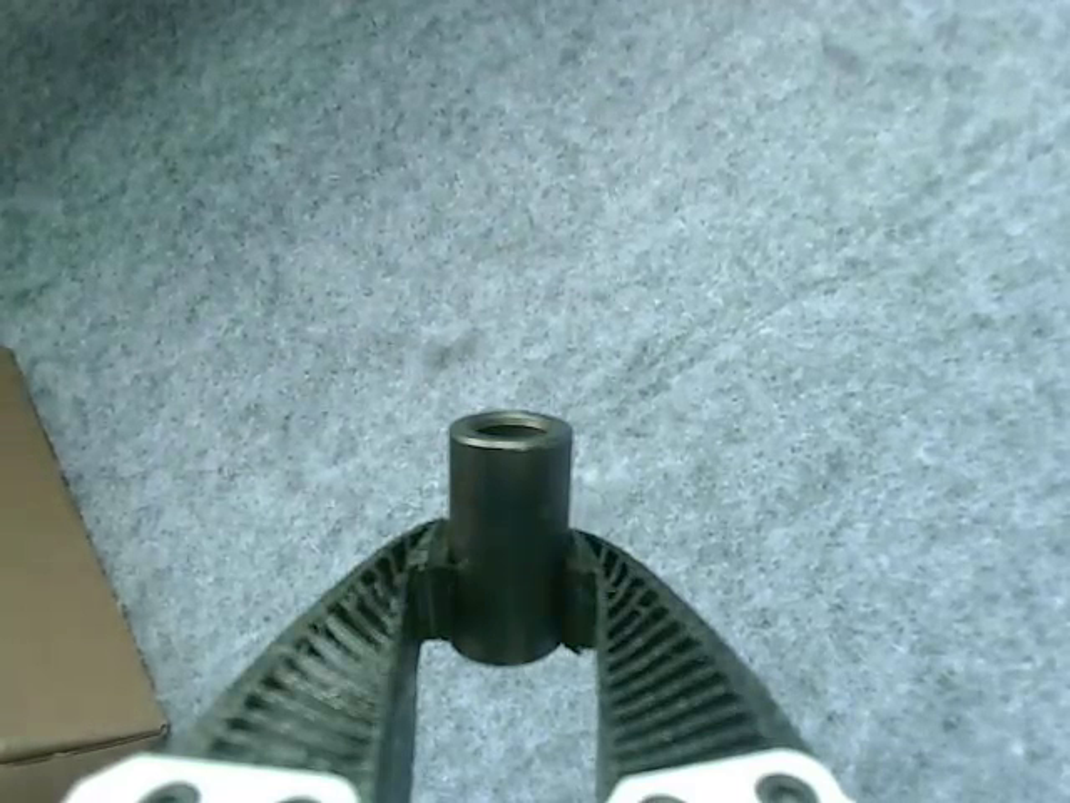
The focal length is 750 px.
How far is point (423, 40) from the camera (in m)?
0.236
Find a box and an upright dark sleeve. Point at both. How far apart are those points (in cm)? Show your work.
Box: pixel (52, 634), depth ≈ 19.2 cm
Upright dark sleeve: pixel (510, 521), depth ≈ 10.4 cm
Difference across the image ≈ 12.9 cm
Depth difference = 19.2 - 10.4 = 8.8 cm
Distance = sqrt(difference across the image^2 + depth difference^2) = sqrt(12.9^2 + 8.8^2) = 15.6 cm
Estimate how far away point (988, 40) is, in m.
0.182
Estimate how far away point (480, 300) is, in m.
0.206
